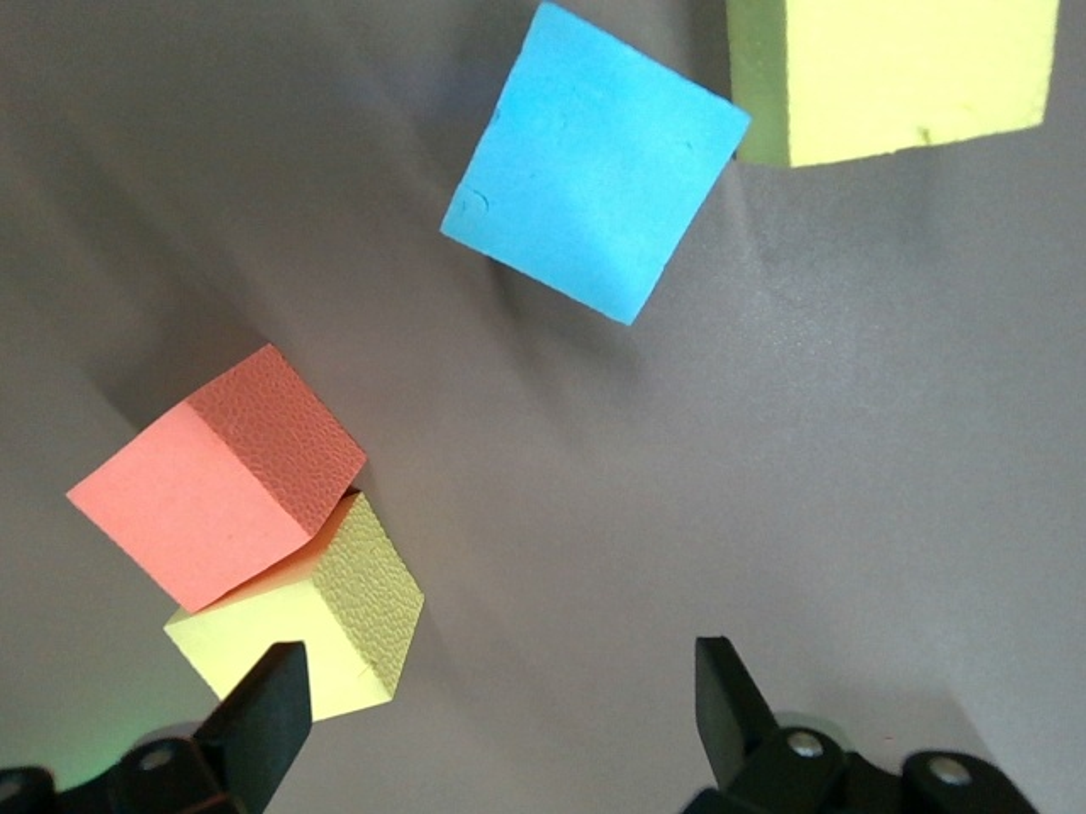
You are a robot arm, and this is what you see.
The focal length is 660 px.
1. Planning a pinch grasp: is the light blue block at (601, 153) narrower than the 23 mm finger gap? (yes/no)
No.
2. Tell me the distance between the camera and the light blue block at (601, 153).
166 mm.
